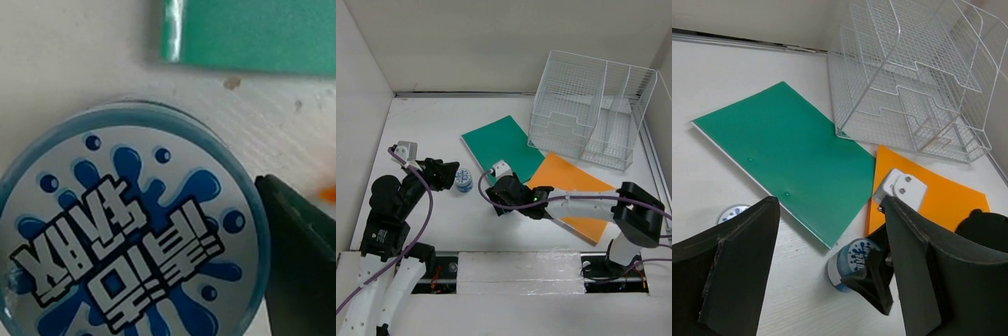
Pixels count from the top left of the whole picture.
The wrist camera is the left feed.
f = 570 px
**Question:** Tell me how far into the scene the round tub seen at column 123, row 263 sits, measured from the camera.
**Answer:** About 4.9 inches from the camera.

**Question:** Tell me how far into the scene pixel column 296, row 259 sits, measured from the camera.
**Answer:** About 4.2 inches from the camera.

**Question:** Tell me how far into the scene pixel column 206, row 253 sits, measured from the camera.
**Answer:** About 4.9 inches from the camera.

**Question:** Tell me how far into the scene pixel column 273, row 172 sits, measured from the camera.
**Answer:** About 7.7 inches from the camera.

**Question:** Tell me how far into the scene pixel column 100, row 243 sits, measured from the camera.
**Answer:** About 4.8 inches from the camera.

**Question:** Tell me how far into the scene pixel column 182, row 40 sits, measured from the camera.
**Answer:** About 7.0 inches from the camera.

